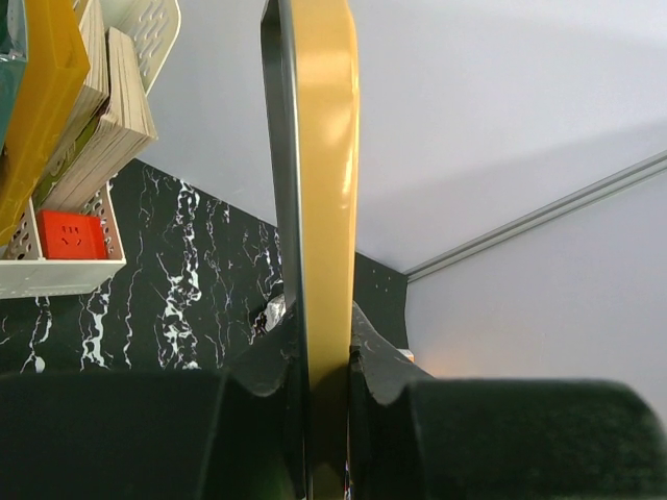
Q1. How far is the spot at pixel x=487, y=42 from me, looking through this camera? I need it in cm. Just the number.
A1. 54.0

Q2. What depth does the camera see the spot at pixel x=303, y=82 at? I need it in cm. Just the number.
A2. 6.3

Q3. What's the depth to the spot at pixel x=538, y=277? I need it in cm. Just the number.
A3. 90.8

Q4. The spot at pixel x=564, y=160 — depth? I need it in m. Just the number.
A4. 0.789

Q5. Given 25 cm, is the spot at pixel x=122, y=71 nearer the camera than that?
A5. no

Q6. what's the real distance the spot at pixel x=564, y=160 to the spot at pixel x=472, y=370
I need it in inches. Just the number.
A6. 19.5

